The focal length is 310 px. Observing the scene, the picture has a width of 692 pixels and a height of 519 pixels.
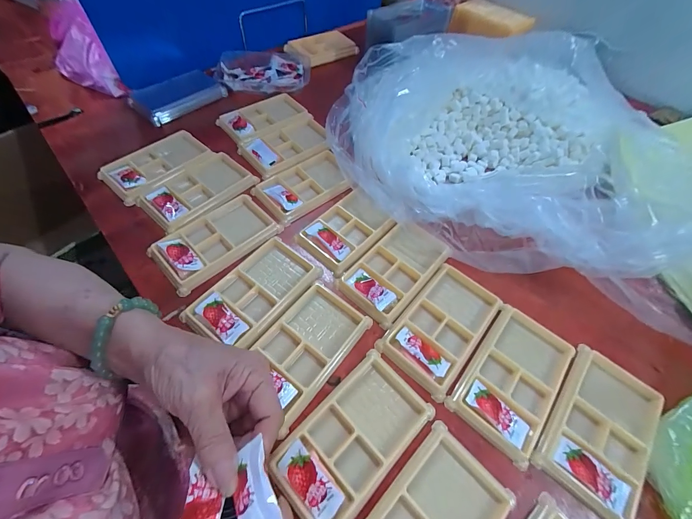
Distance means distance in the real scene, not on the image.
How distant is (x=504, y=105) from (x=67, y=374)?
2.070 ft

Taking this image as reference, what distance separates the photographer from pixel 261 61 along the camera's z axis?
58.9cm

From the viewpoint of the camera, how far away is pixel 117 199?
0.41 metres

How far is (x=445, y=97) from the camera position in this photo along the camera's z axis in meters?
0.49

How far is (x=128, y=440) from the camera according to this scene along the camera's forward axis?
313 mm

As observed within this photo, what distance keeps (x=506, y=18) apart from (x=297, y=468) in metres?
0.86

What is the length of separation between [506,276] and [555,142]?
0.819 feet

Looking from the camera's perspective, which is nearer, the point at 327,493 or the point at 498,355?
the point at 327,493

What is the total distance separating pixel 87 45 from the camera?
1.751ft

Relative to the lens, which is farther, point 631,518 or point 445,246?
point 445,246

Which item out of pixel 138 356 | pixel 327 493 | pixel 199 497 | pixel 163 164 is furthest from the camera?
pixel 163 164

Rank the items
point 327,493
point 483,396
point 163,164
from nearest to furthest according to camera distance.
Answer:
point 327,493
point 483,396
point 163,164

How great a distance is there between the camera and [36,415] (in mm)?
219

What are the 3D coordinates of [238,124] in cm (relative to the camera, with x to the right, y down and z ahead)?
(-17.1, -21.6, 49.3)

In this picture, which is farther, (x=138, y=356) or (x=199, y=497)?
(x=138, y=356)

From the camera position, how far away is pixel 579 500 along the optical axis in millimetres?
256

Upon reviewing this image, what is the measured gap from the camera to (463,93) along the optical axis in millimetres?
490

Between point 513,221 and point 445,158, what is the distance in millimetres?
167

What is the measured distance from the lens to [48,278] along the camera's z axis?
0.27 metres

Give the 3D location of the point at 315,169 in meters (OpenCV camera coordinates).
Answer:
(-0.047, -0.137, 0.468)

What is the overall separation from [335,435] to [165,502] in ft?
0.61

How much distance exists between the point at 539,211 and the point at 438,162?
18.1cm

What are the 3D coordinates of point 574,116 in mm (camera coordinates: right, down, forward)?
(352, -221, 476)
